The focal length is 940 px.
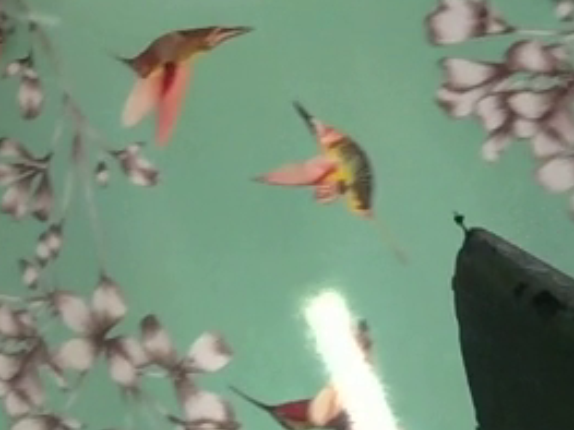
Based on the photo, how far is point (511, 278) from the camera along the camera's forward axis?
126 mm

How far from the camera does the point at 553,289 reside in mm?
117

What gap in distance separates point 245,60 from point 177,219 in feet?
0.258

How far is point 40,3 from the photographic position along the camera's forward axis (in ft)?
1.424

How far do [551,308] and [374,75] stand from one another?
1.005 ft

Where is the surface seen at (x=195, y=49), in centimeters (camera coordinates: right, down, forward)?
(-4.3, -7.6, 42.3)

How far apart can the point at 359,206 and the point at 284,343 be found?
0.070m

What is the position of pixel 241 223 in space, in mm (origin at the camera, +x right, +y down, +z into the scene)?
(-22, 3, 425)

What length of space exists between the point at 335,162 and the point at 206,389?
11.8cm

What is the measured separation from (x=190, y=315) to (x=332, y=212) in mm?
80

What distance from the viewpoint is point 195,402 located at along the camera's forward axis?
1.425 ft

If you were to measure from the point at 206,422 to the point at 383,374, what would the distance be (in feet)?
0.273

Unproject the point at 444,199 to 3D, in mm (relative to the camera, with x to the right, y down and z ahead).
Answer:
(66, -7, 409)

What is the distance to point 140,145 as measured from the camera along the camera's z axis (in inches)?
16.93

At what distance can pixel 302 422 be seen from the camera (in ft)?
1.400

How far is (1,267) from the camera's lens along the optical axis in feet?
1.463

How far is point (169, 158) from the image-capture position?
428mm

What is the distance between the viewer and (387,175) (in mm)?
413
